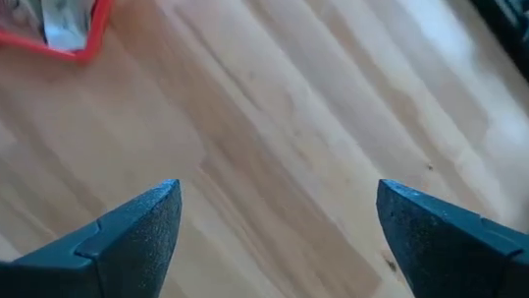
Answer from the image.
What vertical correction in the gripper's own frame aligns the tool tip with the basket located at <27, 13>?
0.059 m up.
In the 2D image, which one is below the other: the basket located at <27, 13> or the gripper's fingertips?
The gripper's fingertips.
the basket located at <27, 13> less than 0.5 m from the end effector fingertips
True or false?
True.
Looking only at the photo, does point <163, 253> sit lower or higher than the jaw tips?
Lower.
